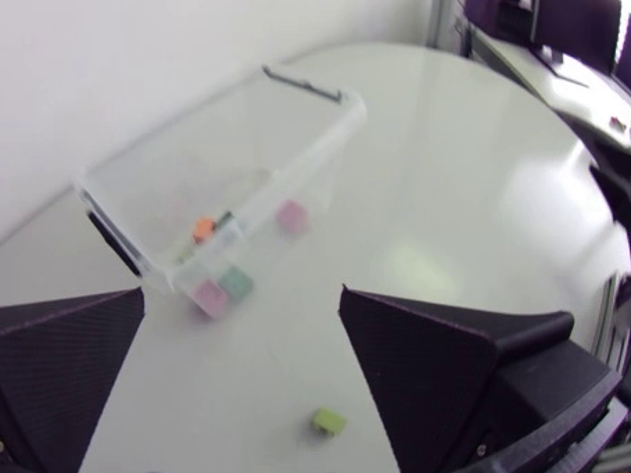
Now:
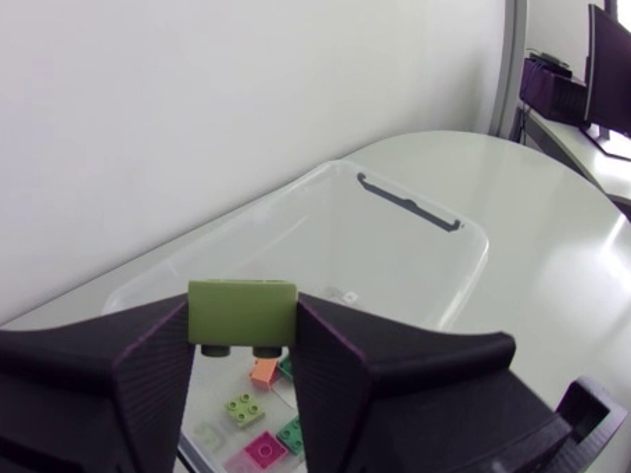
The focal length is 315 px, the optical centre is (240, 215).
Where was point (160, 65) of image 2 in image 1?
[107, 6]
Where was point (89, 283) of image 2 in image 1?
[65, 194]
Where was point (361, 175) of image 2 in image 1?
[265, 67]
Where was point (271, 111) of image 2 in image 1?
[205, 32]
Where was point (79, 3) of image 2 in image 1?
out of view
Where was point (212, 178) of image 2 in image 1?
[160, 91]
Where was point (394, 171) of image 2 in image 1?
[324, 75]
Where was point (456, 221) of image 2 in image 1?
[339, 93]
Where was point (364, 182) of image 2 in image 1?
[269, 73]
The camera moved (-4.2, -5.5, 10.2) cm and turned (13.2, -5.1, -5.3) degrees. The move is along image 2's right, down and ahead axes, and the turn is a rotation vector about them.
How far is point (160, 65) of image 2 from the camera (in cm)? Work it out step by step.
Same point in image 1: (107, 6)
Lens distortion: too large to triangulate
Depth ~ 38.5 cm
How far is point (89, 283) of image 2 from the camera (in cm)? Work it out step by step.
Same point in image 1: (65, 194)
Lens distortion: too large to triangulate
Depth ~ 47.0 cm
